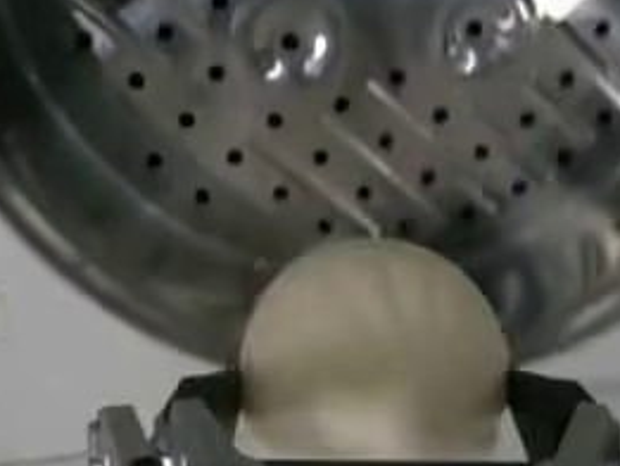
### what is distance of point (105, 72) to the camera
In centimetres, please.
It's about 28.9 centimetres away.

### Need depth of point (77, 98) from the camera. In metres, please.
Close to 0.287 metres.

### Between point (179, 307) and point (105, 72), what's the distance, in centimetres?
Roughly 9.2 centimetres in a straight line.

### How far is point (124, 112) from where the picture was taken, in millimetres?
Around 296 millimetres.

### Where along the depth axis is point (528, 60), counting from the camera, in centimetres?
About 28.9 centimetres from the camera.

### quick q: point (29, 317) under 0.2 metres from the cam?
No

